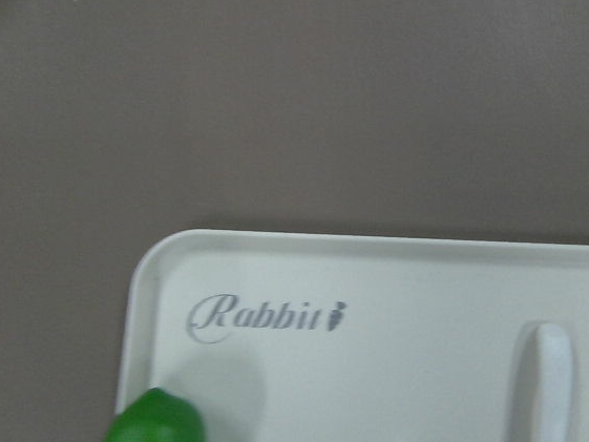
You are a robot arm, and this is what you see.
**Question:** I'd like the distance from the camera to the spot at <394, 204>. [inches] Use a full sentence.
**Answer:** In camera coordinates, the spot at <394, 204> has a depth of 10.9 in.

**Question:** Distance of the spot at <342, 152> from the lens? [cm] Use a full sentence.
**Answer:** Seen from the camera, the spot at <342, 152> lies at a depth of 28.0 cm.

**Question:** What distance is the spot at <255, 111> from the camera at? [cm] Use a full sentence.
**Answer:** The estimated depth of the spot at <255, 111> from the camera is 28.2 cm.

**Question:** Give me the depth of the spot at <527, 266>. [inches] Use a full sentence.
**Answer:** From the lens, the spot at <527, 266> is about 10.7 in away.

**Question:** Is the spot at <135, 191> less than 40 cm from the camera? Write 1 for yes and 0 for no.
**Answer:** 1

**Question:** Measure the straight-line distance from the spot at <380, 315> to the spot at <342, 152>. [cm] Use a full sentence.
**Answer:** The distance of the spot at <380, 315> from the spot at <342, 152> is about 9.4 cm.

